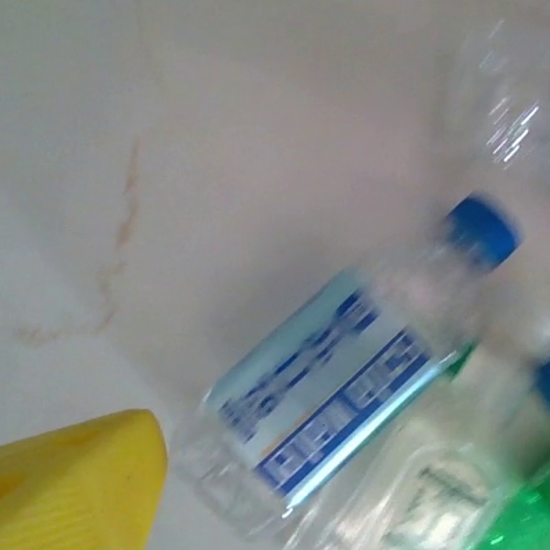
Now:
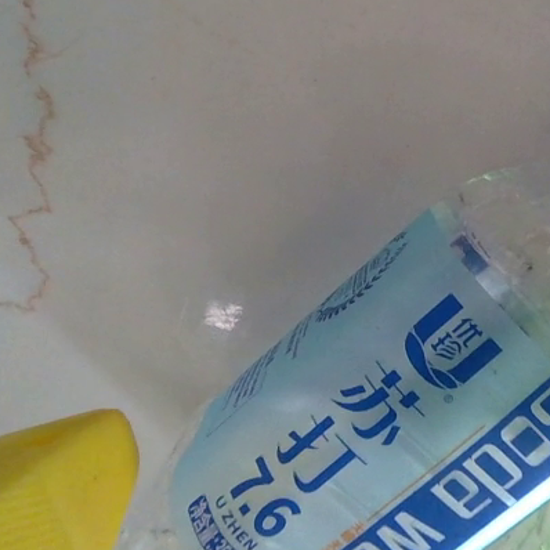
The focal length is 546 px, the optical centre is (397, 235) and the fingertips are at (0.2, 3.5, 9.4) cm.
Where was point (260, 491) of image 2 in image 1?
[260, 393]
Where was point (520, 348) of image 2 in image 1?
[388, 314]
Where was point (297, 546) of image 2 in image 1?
[278, 423]
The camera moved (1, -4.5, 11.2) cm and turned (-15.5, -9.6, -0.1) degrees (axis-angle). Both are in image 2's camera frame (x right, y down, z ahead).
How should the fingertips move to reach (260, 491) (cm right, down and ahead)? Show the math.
Same point in image 1: (260, 393)
Lens distortion: small
With the camera's turn undone = (260, 393) rotated by (15.5, 9.6, 0.1) degrees = (358, 239)
Parallax in y = 239 - 491 = -252 px
Pixels from centre = 239 - 235 = 4 px
Depth = (focal length * move down - pixels from centre * move ahead) / parallax = (546 * (-4.5) - 4 * 11.2) / (-252) = (-2457 - 44.8) / (-252) = -2501.8 / (-252) = 9.9 cm
Right of the camera = (x - centre x) * depth / focal length = (260 - 397) * 9.9 / 546 = -2.5 cm
Down from the camera = (y - centre y) * depth / focal length = (491 - 235) * 9.9 / 546 = 4.6 cm
Offset = (right, down, depth) - fingertips = (-2.5, 4.6, 9.9) - (0.2, 3.5, 9.4) = (-2.7, 1.1, 0.5) cm
Between the fingers? maybe
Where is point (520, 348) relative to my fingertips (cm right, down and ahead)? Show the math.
Same point in image 1: (388, 314)
Lens distortion: small
With the camera's turn undone = (388, 314) rotated by (15.5, 9.6, 0.1) degrees = (481, 165)
Parallax in y = 165 - 348 = -183 px
Pixels from centre = 165 - 235 = -70 px
Depth = (focal length * move down - pixels from centre * move ahead) / parallax = (546 * (-4.5) - (-70) * 11.2) / (-183) = (-2457 - (-784)) / (-183) = -1673 / (-183) = 9.1 cm
Right of the camera = (x - centre x) * depth / focal length = (520 - 397) * 9.1 / 546 = 2.0 cm
Down from the camera = (y - centre y) * depth / focal length = (348 - 235) * 9.1 / 546 = 1.9 cm
Offset = (right, down, depth) - fingertips = (2.0, 1.9, 9.1) - (0.2, 3.5, 9.4) = (1.8, -1.6, -0.3) cm
Between the fingers? maybe
